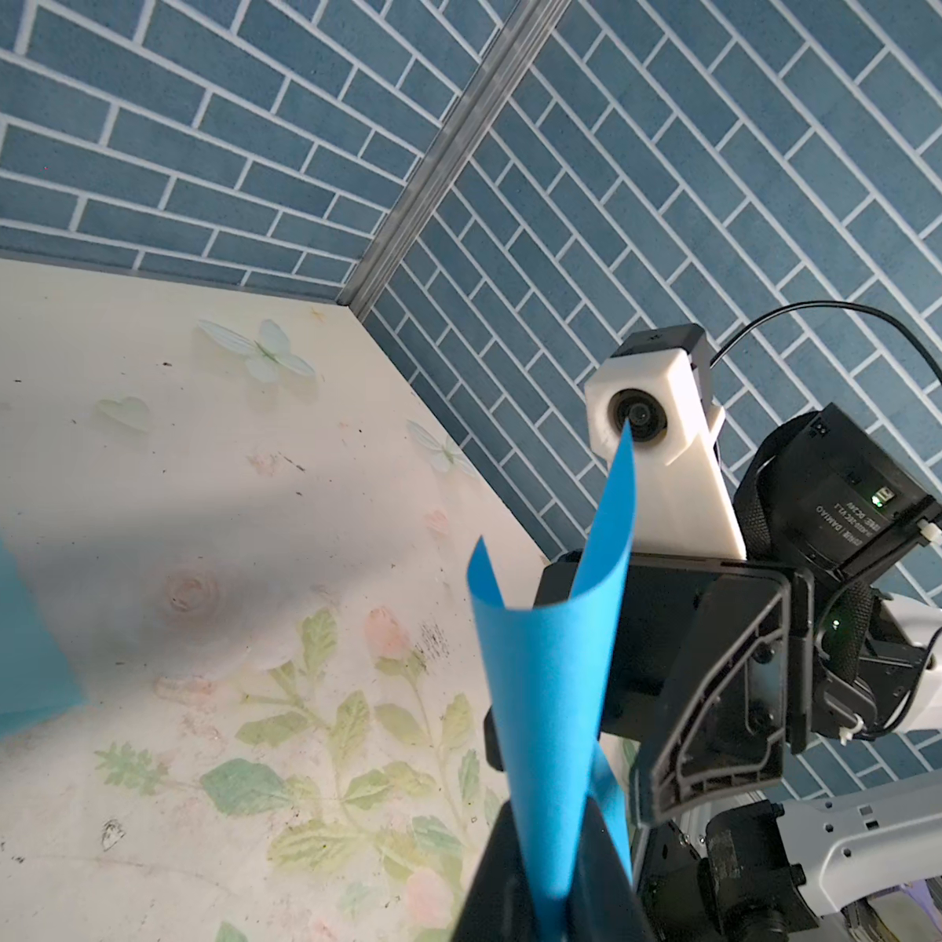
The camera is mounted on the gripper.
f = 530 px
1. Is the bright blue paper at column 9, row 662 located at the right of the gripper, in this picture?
no
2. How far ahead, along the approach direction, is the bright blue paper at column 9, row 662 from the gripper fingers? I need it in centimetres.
Something like 14.7cm.
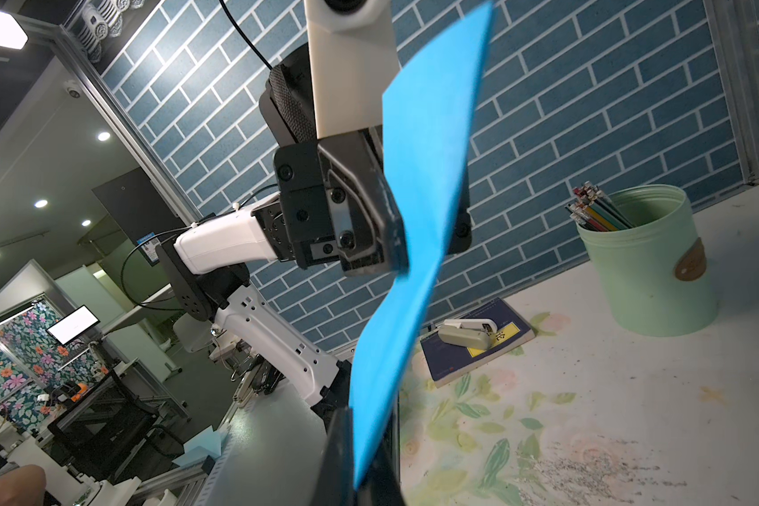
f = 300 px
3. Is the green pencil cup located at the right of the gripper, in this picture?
yes
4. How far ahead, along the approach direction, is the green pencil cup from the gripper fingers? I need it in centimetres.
Something like 25.2cm.
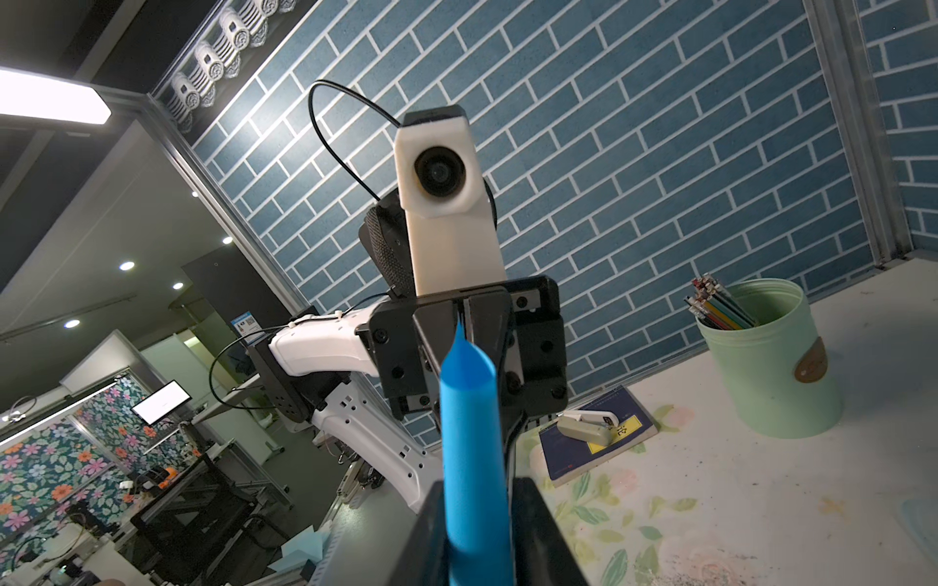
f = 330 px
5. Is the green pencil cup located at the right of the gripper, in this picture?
yes
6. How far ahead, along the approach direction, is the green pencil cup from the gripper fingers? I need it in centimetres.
Something like 24.5cm.
